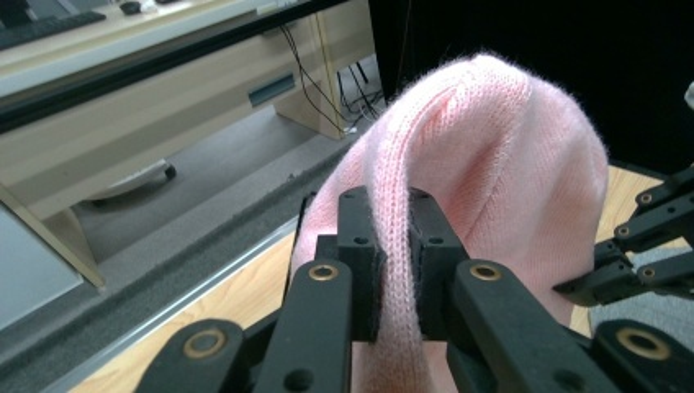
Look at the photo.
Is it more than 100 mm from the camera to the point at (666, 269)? yes
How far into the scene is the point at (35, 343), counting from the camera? 1118 mm
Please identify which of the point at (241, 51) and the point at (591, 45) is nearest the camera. the point at (591, 45)
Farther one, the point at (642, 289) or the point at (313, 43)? the point at (313, 43)
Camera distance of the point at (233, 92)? 1310 mm
